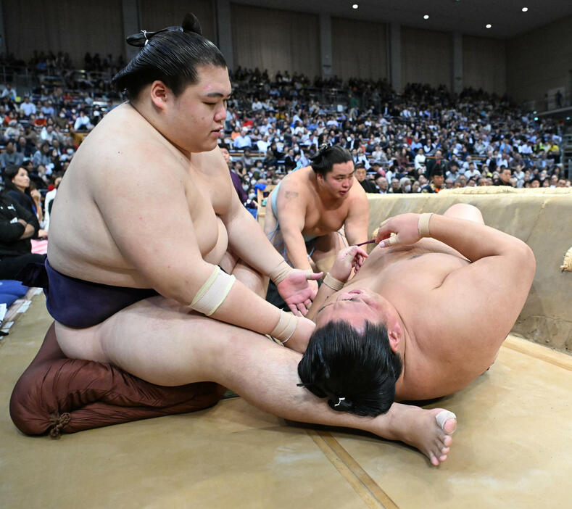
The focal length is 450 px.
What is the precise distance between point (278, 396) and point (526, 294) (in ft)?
2.20

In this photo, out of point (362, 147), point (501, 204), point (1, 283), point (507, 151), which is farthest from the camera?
point (507, 151)

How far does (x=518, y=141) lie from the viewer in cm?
1447

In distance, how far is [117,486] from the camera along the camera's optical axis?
87 cm

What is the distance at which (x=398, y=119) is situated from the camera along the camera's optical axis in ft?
47.5

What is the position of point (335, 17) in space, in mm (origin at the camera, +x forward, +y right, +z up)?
(15266, 1680, 8091)

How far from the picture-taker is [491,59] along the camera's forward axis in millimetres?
17422

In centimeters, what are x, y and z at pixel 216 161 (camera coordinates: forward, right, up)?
(138, -21, 29)

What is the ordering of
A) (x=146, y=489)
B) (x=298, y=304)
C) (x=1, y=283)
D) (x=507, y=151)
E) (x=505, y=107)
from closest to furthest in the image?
(x=146, y=489)
(x=298, y=304)
(x=1, y=283)
(x=507, y=151)
(x=505, y=107)

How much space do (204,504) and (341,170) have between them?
169cm

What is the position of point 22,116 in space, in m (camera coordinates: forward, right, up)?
(9.66, -5.69, 2.98)

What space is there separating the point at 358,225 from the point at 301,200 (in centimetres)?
36

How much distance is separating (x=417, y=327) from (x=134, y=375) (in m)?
0.73

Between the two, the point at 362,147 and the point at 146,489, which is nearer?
the point at 146,489

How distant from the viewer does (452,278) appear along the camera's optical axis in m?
1.13

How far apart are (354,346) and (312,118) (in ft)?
42.4

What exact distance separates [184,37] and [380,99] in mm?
15256

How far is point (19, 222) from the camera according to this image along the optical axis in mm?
2941

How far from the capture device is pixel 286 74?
14.5 meters

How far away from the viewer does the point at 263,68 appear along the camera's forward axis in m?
14.6

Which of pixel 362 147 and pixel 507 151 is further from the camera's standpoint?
pixel 507 151

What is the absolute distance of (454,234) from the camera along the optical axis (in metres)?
1.23
